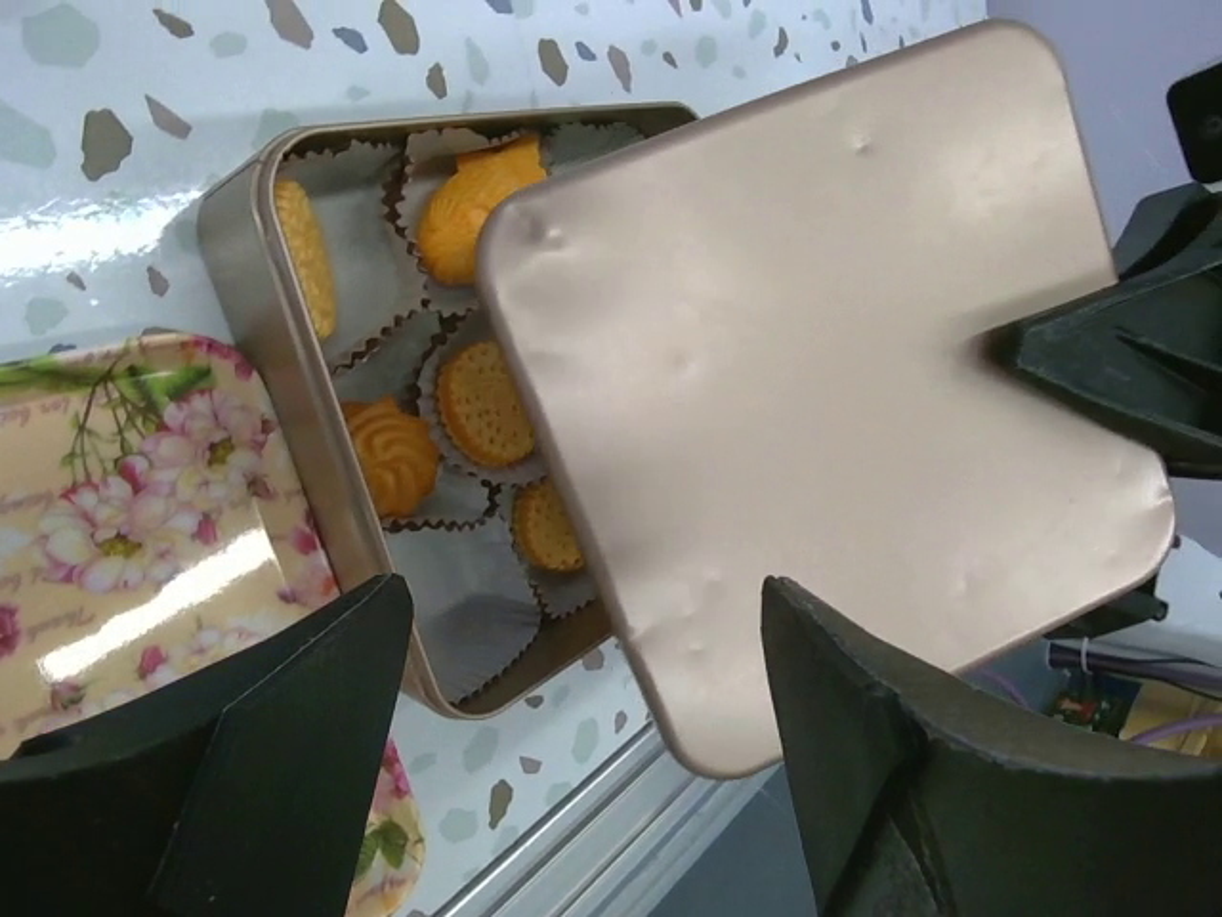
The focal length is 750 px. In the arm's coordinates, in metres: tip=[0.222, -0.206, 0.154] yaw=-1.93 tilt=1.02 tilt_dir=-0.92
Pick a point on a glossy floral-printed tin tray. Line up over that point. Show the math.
Glossy floral-printed tin tray: at (163, 549)
Spot straight below the gripper: (380, 538)
Offset right in the image ≈ -0.047 m
Offset up in the image ≈ -0.005 m
Image right, in the arm's axes = (cos(yaw), sin(yaw)) = (cos(-1.93), sin(-1.93)) = (-0.352, -0.936)
Image up, in the arm's axes = (-sin(yaw), cos(yaw)) = (0.936, -0.352)
Move = offset right × image right + offset up × image up = -0.047 × (-0.352, -0.936) + (-0.005) × (0.936, -0.352) = (0.012, 0.046) m
Goal = tip + move = (0.222, -0.206) + (0.012, 0.046) = (0.234, -0.160) m
Length of the move = √(0.012² + 0.046²) = 0.048 m
Lined up already (within 0.02 m)? 0.048 ≥ 0.02, so no
